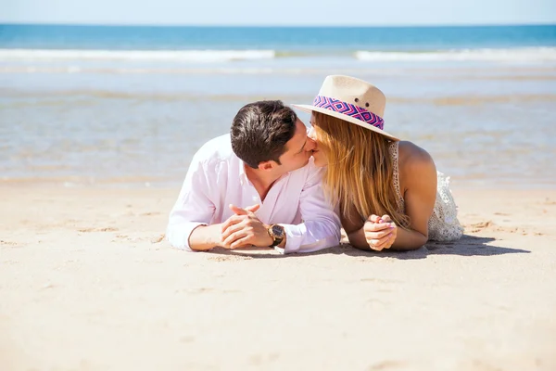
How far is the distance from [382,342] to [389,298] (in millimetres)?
554

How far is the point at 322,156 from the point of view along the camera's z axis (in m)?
4.08

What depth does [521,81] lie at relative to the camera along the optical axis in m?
17.6

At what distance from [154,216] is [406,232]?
271 centimetres

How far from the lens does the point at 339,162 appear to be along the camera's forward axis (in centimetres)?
402

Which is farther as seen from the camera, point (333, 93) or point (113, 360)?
point (333, 93)

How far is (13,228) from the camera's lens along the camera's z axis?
18.1ft

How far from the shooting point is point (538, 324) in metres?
2.86

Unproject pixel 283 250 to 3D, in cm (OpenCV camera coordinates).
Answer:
(3, 41, 411)

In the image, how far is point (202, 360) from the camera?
101 inches

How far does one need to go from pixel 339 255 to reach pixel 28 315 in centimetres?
190

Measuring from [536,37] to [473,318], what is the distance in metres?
56.9

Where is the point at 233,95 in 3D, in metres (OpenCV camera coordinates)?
(-1.02, -2.05, 14.89)

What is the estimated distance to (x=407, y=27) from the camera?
77688 mm

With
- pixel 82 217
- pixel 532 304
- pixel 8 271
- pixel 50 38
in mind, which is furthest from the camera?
pixel 50 38

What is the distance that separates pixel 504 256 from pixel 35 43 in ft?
147

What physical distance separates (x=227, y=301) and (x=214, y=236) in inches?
34.4

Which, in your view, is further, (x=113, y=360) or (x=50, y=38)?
(x=50, y=38)

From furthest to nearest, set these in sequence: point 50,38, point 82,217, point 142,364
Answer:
1. point 50,38
2. point 82,217
3. point 142,364

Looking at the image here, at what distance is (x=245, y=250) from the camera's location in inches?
169

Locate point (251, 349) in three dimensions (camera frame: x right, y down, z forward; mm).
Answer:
(-107, 662, 2654)

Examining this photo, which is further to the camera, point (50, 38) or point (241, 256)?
point (50, 38)

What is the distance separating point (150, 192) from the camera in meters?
7.01
